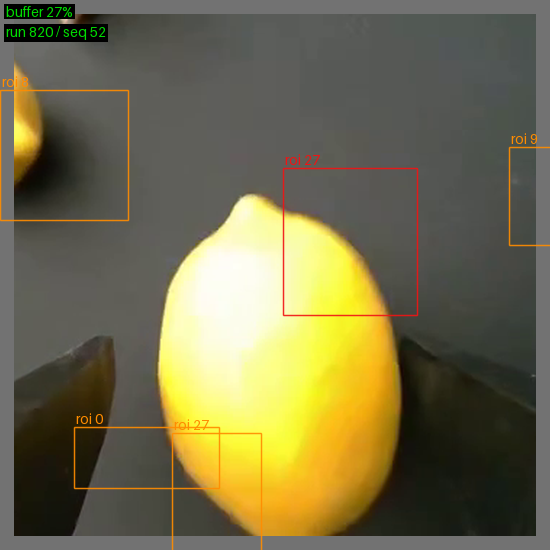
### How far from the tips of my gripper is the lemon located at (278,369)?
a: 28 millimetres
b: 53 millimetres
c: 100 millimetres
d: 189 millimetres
a: 28 millimetres

